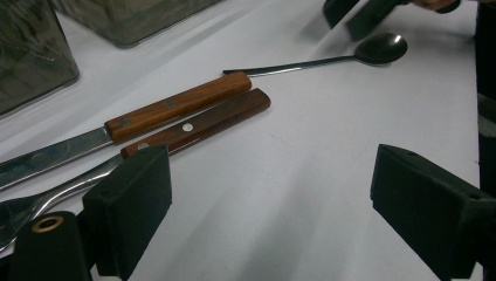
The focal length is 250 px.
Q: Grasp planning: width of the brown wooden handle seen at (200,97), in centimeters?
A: 1.6
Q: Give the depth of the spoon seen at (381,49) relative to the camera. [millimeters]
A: 233
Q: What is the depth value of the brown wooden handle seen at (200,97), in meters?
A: 0.166
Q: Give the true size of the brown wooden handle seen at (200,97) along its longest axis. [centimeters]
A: 9.7
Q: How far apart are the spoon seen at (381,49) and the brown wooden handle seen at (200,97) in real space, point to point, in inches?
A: 7.0
